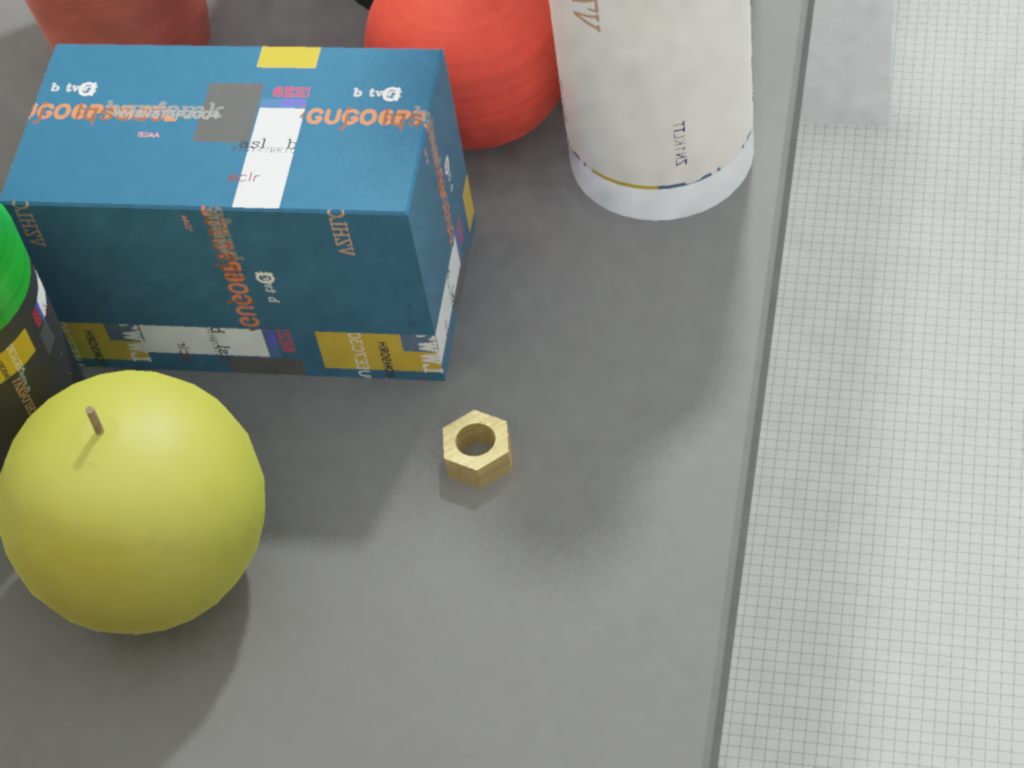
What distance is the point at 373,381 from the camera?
0.650 metres

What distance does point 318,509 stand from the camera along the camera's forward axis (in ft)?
2.046

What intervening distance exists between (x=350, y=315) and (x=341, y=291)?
0.037ft

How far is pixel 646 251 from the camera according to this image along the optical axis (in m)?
0.670

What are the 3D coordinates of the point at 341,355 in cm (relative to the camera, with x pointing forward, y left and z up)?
(64.3, 5.3, 0.9)

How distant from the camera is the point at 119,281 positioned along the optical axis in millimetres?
627

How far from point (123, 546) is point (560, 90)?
0.224 meters

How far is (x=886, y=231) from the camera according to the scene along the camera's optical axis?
1575 mm

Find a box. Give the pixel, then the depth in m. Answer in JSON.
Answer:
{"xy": [248, 208], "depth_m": 0.592}

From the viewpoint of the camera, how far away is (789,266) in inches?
61.61

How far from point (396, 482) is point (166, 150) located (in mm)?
120

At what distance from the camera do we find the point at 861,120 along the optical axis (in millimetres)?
1640

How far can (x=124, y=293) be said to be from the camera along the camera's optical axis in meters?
0.632

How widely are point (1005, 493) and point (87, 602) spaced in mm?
972

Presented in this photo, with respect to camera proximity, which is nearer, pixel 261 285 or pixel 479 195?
pixel 261 285

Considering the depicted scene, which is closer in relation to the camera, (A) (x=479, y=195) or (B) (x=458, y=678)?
(B) (x=458, y=678)

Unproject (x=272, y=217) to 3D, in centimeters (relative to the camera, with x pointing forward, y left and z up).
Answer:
(59.3, 6.8, 4.8)

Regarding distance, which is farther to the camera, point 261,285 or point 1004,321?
point 1004,321
